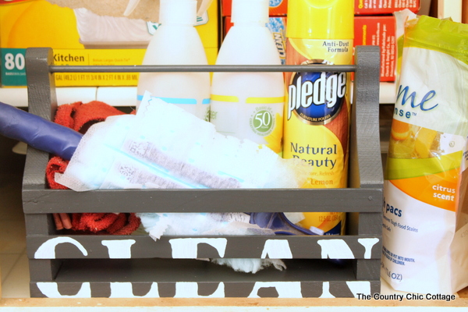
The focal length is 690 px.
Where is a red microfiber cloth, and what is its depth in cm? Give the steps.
Pixel: (59, 164)
Endpoints: (75, 104), (100, 232)
Apparent size = √((100 − 75)² + (232 − 104)²) = 130 px
Actual size ≈ 12.6 cm
Depth = focal length × actual size ÷ apparent size = 690 × 12.6 ÷ 130 = 66.9 cm
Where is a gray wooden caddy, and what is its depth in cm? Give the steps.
Pixel: (179, 255)
Endpoints: (26, 224), (378, 211)
Apparent size = √((378 − 26)² + (224 − 211)²) = 352 px
Actual size ≈ 32.9 cm
Depth = focal length × actual size ÷ apparent size = 690 × 32.9 ÷ 352 = 64.5 cm
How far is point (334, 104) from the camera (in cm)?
67.1
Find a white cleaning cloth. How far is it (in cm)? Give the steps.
Pixel: (172, 156)
Endpoints: (76, 149), (308, 168)
Apparent size = √((308 − 76)² + (168 − 149)²) = 233 px
Actual size ≈ 21.6 cm
Depth = focal length × actual size ÷ apparent size = 690 × 21.6 ÷ 233 = 64.0 cm
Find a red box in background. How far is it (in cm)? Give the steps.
Pixel: (379, 38)
Endpoints: (367, 16), (394, 79)
Apparent size = √((394 − 367)² + (79 − 16)²) = 69 px
Actual size ≈ 8.0 cm
Depth = focal length × actual size ÷ apparent size = 690 × 8.0 ÷ 69 = 80.0 cm
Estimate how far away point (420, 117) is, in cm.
66.4
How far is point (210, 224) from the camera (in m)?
0.646
